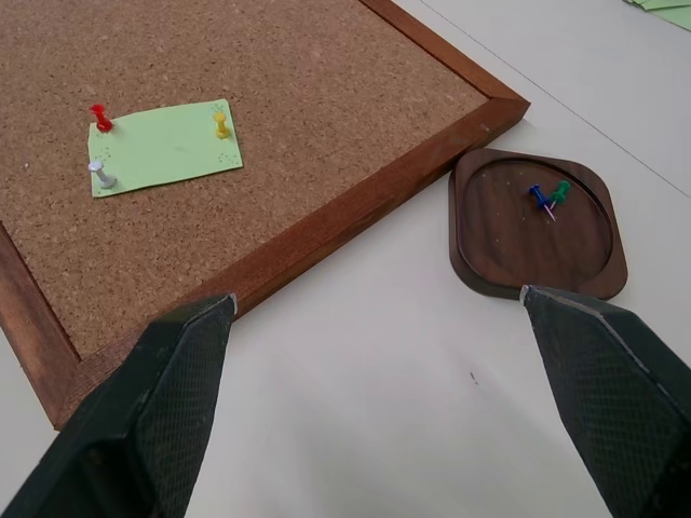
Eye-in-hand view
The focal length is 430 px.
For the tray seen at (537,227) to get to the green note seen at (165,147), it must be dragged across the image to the left.
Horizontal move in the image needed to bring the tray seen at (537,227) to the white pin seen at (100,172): left.
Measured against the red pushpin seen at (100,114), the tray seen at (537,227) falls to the right in the image.
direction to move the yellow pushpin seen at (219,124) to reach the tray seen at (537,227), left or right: right
